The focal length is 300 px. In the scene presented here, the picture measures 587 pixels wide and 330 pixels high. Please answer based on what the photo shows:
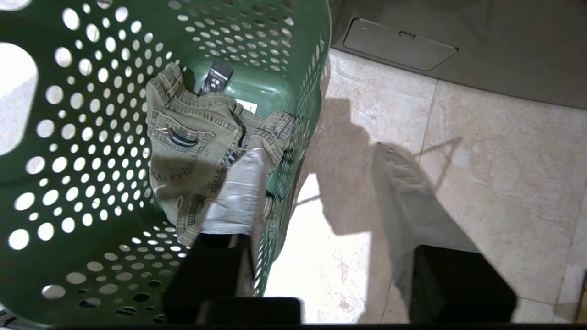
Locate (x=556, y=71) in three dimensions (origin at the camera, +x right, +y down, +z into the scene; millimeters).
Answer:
(404, -143, 446)

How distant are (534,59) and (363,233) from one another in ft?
1.295

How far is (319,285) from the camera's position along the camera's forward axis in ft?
1.913

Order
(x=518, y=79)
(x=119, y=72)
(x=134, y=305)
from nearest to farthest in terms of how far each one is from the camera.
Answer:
1. (x=134, y=305)
2. (x=119, y=72)
3. (x=518, y=79)

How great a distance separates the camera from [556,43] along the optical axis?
0.377m

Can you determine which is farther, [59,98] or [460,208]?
[460,208]

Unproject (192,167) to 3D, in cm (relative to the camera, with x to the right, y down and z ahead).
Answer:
(-18.2, 0.5, 53.0)

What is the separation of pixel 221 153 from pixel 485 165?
51.8 centimetres

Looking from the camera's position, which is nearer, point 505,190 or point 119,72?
point 119,72

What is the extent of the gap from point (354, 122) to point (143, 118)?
380mm

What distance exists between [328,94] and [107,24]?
14.65 inches

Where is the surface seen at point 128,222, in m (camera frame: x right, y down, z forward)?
(-0.265, 0.094, 0.470)

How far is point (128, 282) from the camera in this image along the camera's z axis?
347 millimetres

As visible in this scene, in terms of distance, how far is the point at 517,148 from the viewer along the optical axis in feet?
1.921

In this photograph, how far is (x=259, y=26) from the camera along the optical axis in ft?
1.330

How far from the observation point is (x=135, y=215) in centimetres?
49.3

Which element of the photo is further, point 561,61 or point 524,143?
point 524,143

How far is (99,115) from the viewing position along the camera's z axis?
0.385m

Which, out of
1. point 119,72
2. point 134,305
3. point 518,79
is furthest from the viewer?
point 518,79

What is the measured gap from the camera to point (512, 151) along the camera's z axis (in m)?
0.585

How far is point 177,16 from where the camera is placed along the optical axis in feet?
1.395

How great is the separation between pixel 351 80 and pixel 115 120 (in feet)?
1.372

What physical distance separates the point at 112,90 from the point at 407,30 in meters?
0.429
